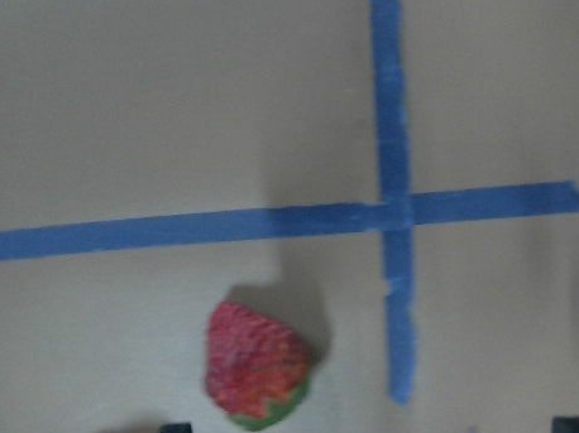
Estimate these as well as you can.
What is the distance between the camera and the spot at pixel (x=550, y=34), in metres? 0.169 metres
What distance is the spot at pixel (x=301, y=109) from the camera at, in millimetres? 182 millimetres
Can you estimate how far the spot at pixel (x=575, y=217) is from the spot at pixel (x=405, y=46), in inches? 2.9 inches
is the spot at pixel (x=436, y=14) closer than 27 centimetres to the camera Yes
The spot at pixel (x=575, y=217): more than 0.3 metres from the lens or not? No
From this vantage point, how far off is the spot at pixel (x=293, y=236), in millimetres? 188 millimetres
